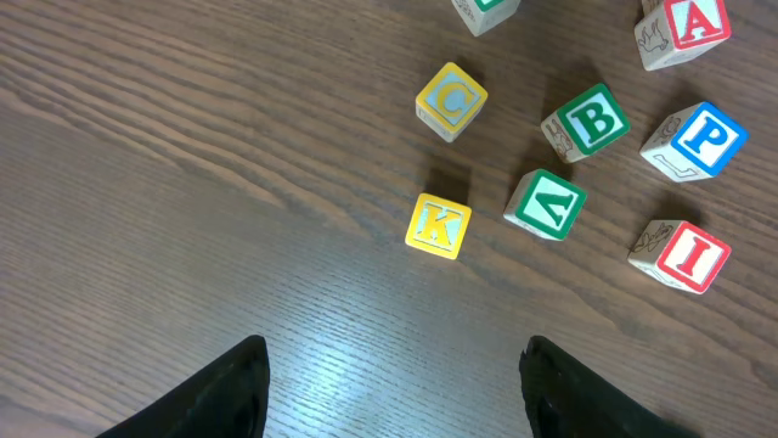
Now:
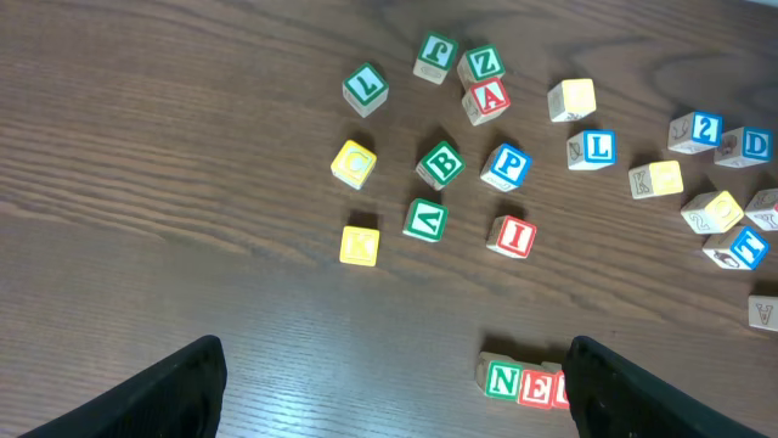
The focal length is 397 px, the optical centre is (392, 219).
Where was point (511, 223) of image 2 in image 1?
[687, 234]
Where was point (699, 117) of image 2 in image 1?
out of view
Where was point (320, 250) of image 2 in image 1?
[379, 219]
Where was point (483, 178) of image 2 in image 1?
[645, 155]
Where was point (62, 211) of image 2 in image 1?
[66, 111]
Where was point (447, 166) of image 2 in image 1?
[599, 125]
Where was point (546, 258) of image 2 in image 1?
[725, 298]
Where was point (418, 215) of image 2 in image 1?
[537, 196]
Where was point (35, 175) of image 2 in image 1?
[41, 61]
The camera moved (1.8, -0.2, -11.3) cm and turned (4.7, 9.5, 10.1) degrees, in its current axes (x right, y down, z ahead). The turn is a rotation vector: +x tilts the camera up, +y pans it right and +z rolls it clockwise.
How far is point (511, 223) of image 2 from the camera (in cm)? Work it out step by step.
Same point in image 1: (687, 234)
Lens distortion: small
With the camera's turn undone = (687, 234) rotated by (-4.7, -9.5, -10.1) degrees = (597, 222)
Parallax in x = 597 - 511 = 86 px
Pixels from centre = 597 - 392 = 205 px
Depth = (focal length · move right - pixels from centre · move ahead) / parallax = (397 · 1.8 - 205 · (-11.3)) / 86 = (714.6 - (-2316.5)) / 86 = 3031.1 / 86 = 35.2 cm
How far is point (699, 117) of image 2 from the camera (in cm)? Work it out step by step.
Same point in image 1: out of view, so can't triangulate
Depth ≈ 36.9 cm
